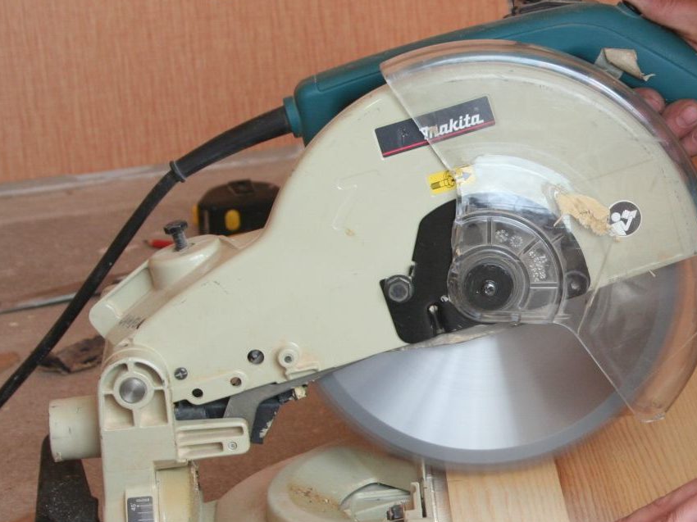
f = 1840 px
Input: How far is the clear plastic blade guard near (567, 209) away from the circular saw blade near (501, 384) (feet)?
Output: 0.5
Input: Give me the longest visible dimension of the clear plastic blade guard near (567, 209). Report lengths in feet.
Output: 0.9
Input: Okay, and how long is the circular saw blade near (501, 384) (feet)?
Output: 0.8
